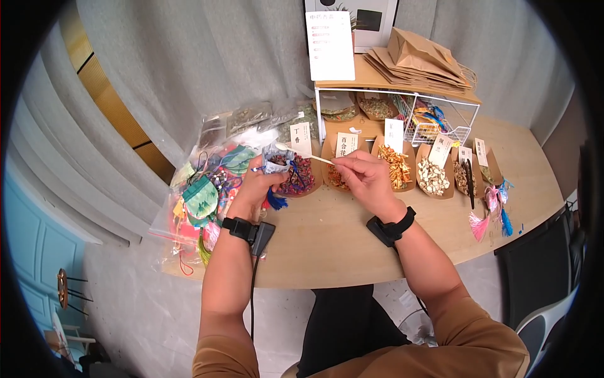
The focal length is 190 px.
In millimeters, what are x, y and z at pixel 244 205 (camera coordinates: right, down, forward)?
(-101, 32, 345)

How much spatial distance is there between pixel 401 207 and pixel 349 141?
0.795 feet

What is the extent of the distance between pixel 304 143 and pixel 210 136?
0.984 feet

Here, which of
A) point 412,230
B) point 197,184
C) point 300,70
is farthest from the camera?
point 300,70

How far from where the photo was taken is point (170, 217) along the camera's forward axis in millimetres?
429

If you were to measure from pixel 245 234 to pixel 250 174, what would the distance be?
0.11 meters

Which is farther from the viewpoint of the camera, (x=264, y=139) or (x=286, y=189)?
(x=264, y=139)

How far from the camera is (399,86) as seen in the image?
357mm

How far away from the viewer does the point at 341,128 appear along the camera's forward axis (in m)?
0.51

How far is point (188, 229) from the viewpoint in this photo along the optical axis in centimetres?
40.7

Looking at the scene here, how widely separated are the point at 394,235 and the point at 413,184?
0.563 ft

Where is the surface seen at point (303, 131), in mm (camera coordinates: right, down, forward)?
(12, -150, 498)

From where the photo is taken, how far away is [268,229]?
364mm

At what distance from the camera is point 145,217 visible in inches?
28.32

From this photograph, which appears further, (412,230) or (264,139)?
(264,139)

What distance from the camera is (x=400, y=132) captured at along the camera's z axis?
46.4 centimetres

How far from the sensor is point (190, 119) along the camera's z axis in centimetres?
55.9

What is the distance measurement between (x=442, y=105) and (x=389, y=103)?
0.22 m

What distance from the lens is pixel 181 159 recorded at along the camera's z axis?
53.1 cm

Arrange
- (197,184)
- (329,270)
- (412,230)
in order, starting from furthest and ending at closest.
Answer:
(197,184)
(329,270)
(412,230)

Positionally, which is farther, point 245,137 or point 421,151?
point 245,137

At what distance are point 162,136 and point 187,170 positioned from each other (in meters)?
0.14

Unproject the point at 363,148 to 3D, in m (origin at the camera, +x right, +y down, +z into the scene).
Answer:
(0.167, -0.102, 0.477)
